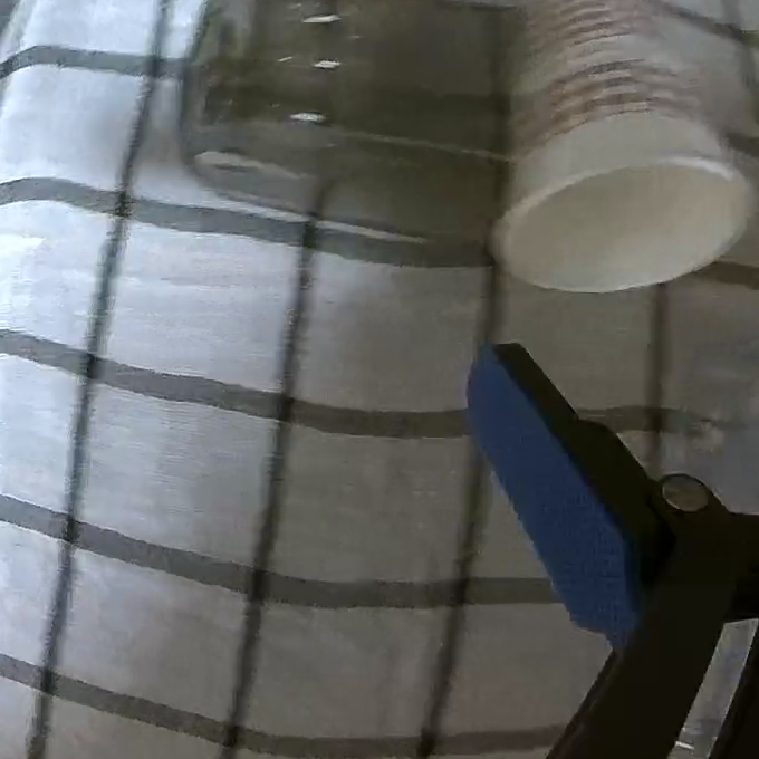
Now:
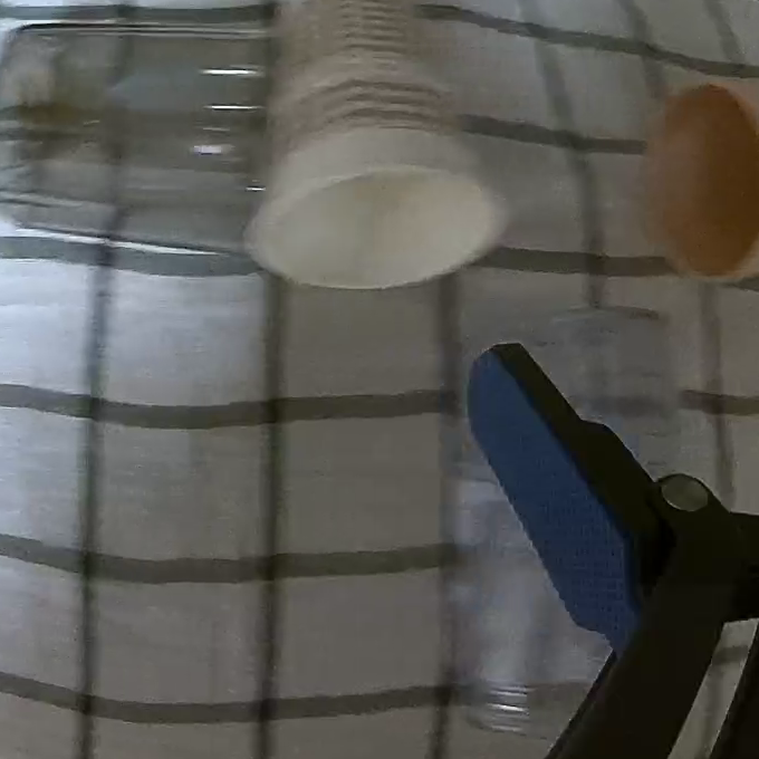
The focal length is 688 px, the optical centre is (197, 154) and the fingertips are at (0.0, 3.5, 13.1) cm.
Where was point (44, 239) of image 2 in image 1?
[237, 212]
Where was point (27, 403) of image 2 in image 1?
[204, 398]
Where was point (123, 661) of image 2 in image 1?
[284, 691]
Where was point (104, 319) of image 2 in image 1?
[303, 308]
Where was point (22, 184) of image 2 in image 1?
[224, 146]
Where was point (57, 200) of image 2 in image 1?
[263, 167]
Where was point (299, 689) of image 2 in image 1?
[469, 724]
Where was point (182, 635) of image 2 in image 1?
[353, 665]
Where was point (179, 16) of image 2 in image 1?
out of view
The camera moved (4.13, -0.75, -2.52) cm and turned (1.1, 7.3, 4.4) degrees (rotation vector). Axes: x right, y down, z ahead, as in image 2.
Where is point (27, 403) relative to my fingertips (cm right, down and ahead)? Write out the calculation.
Match in image 1: (204, 398)
Lens distortion: too large to triangulate
Depth ≈ 21.9 cm
Right of the camera ≈ -5.8 cm
Down from the camera ≈ 8.5 cm
From the fingertips = (right, down, depth) − fingertips = (-5.8, 8.5, 21.9) − (0.0, 3.5, 13.1) = (-5.8, 5.0, 8.8) cm
Between the fingers? no
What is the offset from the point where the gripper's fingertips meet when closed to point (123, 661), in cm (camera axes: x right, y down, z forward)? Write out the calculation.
Match in image 1: (284, 691)
Lens distortion: too large to triangulate
Depth ≈ 18.0 cm
Right of the camera ≈ -2.4 cm
Down from the camera ≈ 16.6 cm
From the fingertips = (right, down, depth) − fingertips = (-2.4, 16.6, 18.0) − (0.0, 3.5, 13.1) = (-2.4, 13.1, 4.9) cm
Between the fingers? no
